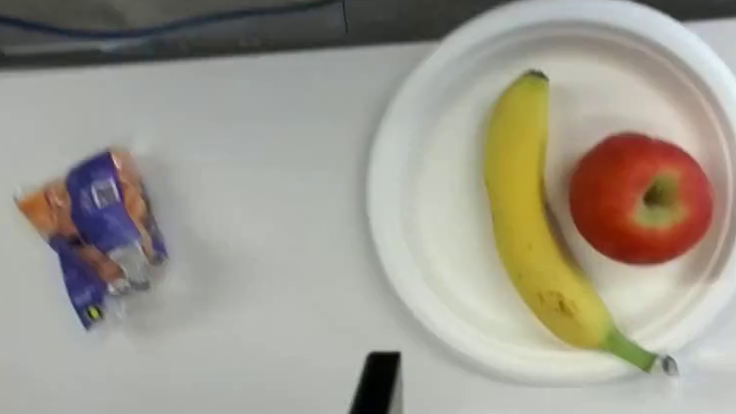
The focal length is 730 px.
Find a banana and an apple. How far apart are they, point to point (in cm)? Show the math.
Banana: at (554, 287), depth ≈ 42.6 cm
Apple: at (638, 180), depth ≈ 36.9 cm
Offset across the image ≈ 6.3 cm
Depth offset = 42.6 − 36.9 = 5.7 cm
Straight-line distance = √(offset across the image² + depth offset²) = √(6.3² + 5.7²) = 8.5 cm
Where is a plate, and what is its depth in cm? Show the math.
Location: (638, 75)
Edge pixels: (440, 340), (698, 38)
Span in the image = √((698 − 440)² + (340 − 38)²) = 397 px
Physical span ≈ 22.6 cm
Depth = focal length × physical span / span in the image = 730 × 22.6 / 397 = 41.6 cm
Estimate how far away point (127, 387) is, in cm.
52.5
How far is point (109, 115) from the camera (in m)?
0.45
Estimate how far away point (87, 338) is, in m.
0.51
